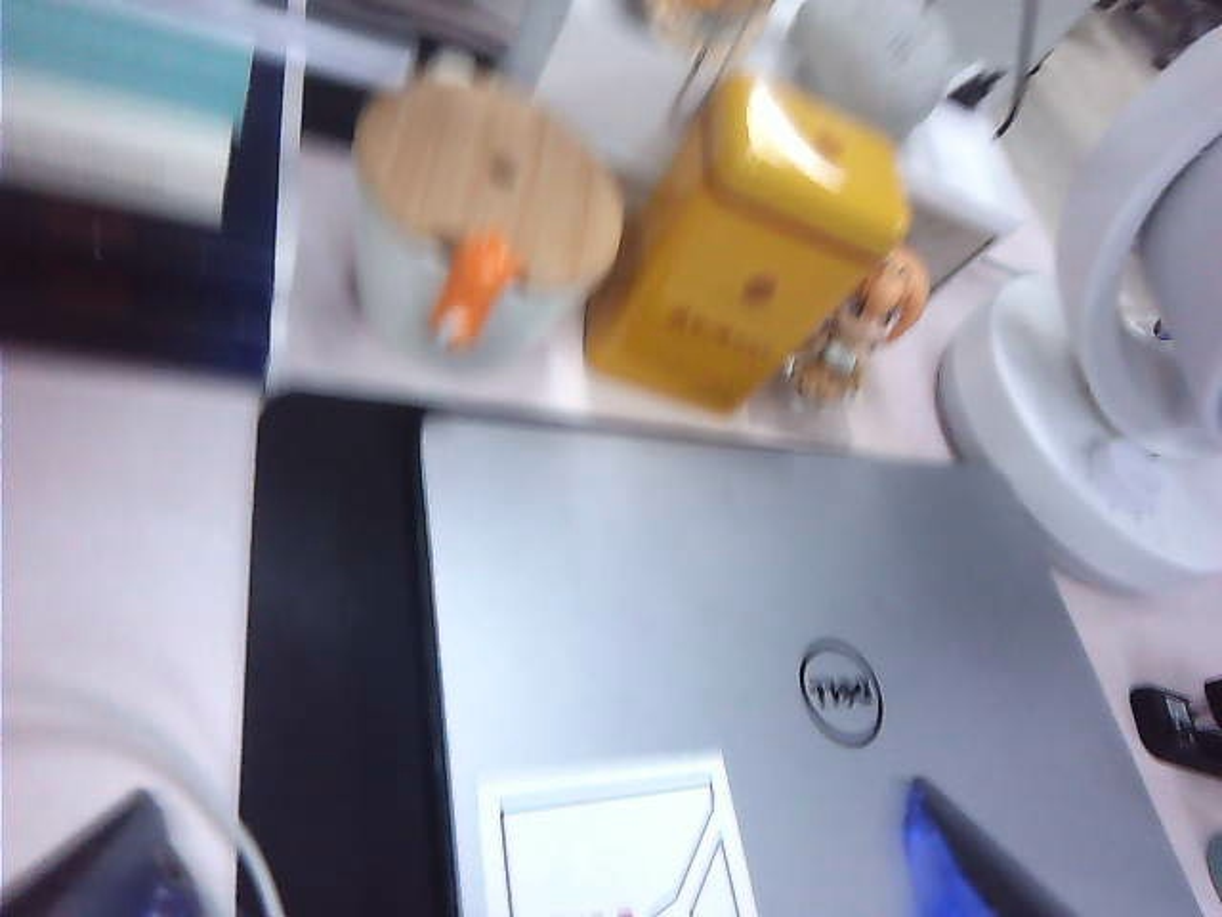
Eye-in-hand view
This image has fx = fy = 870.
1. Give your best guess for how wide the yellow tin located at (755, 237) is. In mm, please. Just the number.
94
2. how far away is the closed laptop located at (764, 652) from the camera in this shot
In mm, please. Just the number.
349
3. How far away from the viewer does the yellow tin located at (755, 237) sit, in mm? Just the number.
347
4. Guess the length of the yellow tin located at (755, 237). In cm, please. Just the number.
14.6
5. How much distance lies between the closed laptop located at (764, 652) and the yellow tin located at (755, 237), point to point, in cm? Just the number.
16.6
